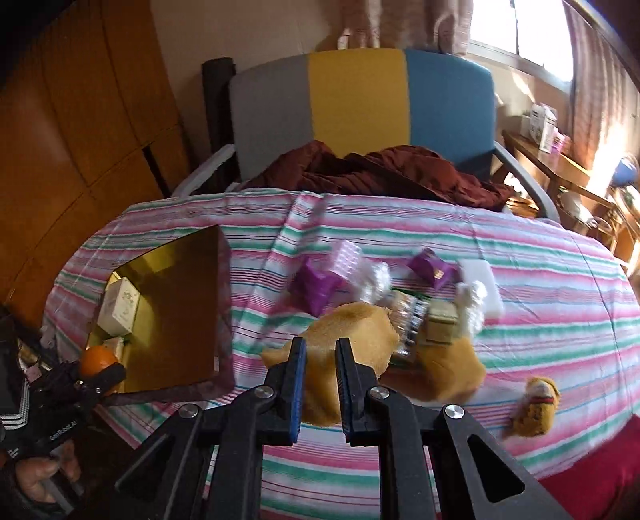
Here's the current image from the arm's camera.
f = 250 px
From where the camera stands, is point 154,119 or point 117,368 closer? Point 117,368
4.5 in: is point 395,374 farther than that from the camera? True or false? True
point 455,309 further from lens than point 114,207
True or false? False
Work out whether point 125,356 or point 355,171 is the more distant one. Point 355,171
